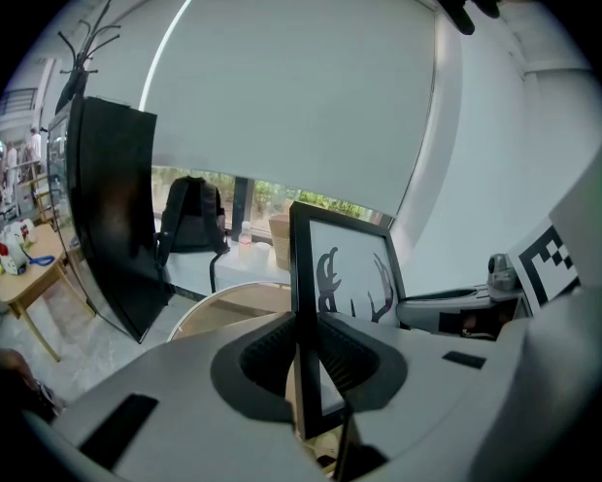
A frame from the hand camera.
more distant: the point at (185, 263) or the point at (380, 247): point at (185, 263)
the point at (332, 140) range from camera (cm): 60.3
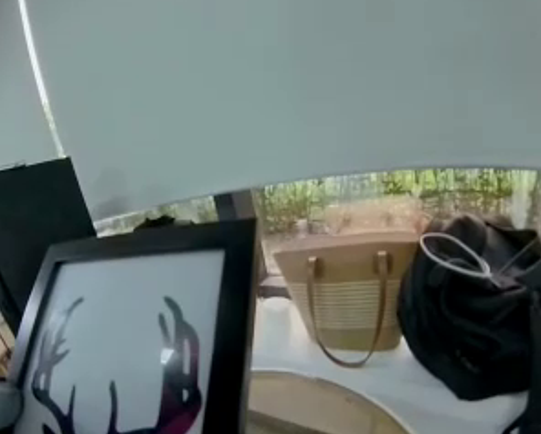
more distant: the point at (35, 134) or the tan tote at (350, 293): point at (35, 134)
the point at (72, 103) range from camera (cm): 100.3
